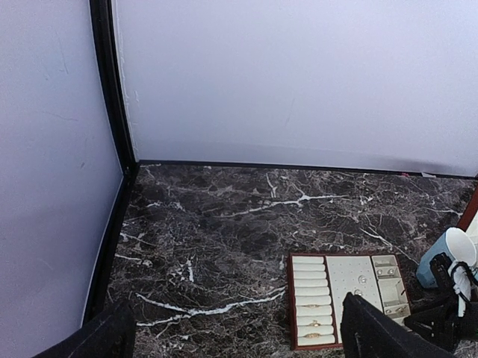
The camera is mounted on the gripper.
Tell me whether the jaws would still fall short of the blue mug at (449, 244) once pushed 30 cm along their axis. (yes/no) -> No
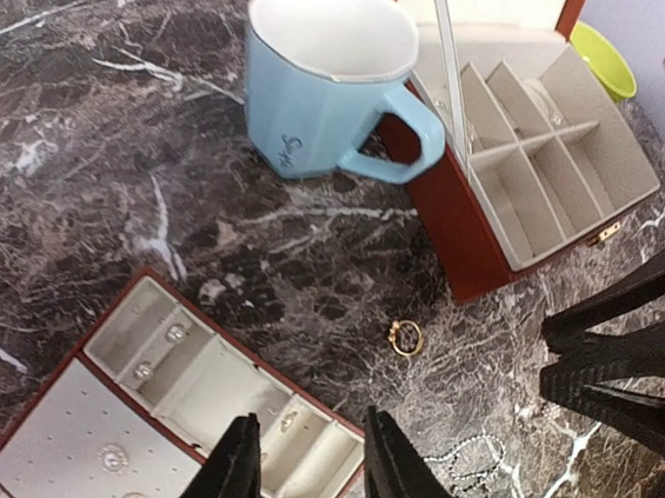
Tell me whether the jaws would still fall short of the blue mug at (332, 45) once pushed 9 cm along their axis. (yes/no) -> Yes
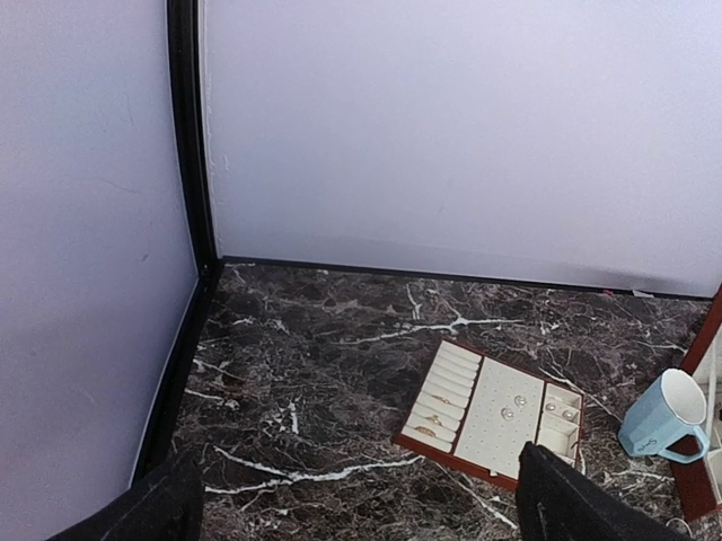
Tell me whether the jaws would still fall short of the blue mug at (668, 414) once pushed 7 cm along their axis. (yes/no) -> Yes
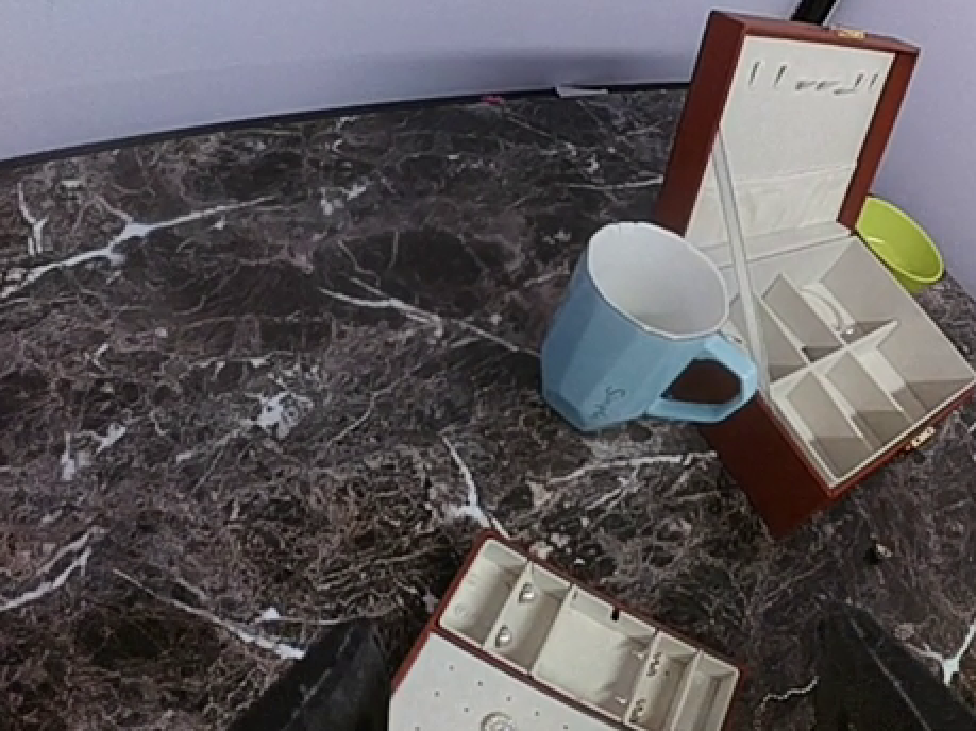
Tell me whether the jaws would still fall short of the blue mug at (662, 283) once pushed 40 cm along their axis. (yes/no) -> No
